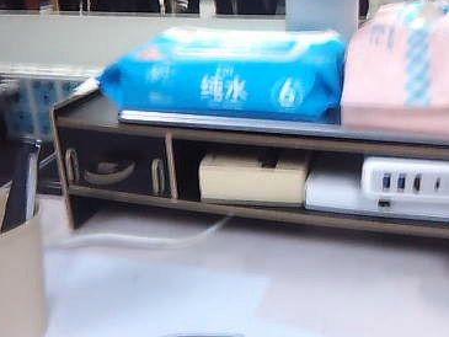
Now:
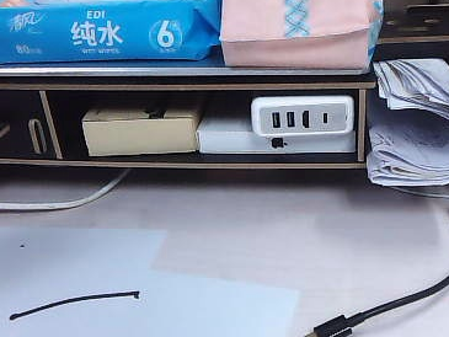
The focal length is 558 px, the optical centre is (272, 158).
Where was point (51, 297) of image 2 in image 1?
[162, 332]
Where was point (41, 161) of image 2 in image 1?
[156, 198]
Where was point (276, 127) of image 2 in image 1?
[385, 188]
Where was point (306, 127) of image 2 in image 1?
[417, 191]
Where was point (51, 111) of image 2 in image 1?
[173, 155]
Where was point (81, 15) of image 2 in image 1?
[211, 71]
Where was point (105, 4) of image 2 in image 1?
[233, 61]
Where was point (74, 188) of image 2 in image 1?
[183, 226]
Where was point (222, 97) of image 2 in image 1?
[332, 154]
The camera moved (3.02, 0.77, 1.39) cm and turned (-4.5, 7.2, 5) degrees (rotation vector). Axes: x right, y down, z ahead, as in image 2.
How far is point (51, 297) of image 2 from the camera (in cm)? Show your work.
Same point in image 1: (162, 332)
Lens distortion: small
Without the rotation = (162, 332) rotated by (4.5, -7.2, -5) degrees = (104, 302)
Disparity in x = 104 - 51 = 53 px
Pixels from centre = 104 - 272 = -168 px
Depth = (focal length * move right - pixels from centre * move ahead) / disparity = (558 * 3.02 - (-168) * 1.39) / 53 = (1685.16 - (-233.52)) / 53 = 1918.68 / 53 = 36.2 cm
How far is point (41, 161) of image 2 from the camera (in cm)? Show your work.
Same point in image 1: (156, 198)
Lens distortion: small
Without the rotation = (156, 198) rotated by (4.5, -7.2, -5) degrees = (83, 168)
Disparity in x = 83 - 41 = 42 px
Pixels from centre = 83 - 272 = -189 px
Depth = (focal length * move right - pixels from centre * move ahead) / disparity = (558 * 3.02 - (-189) * 1.39) / 42 = (1685.16 - (-262.71)) / 42 = 1947.87 / 42 = 46.4 cm
